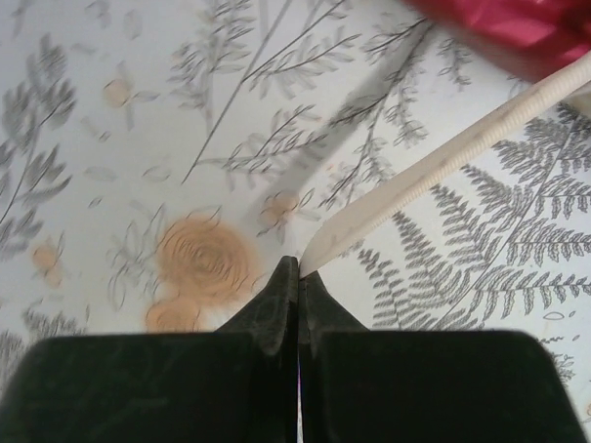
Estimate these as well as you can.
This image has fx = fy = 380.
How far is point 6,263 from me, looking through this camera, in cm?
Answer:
The camera is 18.3 cm from point 6,263.
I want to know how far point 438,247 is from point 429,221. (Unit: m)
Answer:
Around 0.013 m.
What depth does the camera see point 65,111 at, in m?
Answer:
0.150 m, roughly.
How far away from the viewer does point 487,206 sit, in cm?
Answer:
It's about 14.9 cm away.
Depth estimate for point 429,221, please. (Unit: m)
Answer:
The depth is 0.154 m.
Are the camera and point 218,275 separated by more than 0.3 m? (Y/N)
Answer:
N
